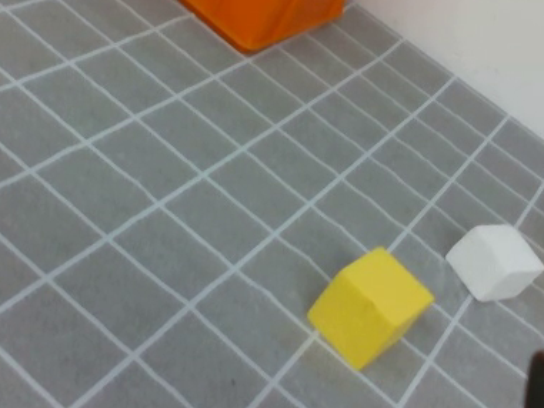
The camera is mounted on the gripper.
The nearer to the camera, of the spot at pixel (242, 407) and the spot at pixel (396, 16), is the spot at pixel (242, 407).
Looking at the spot at pixel (371, 127) and the spot at pixel (520, 69), what sits nearer the lens is the spot at pixel (371, 127).
The depth of the spot at pixel (523, 234) is 544 millimetres.
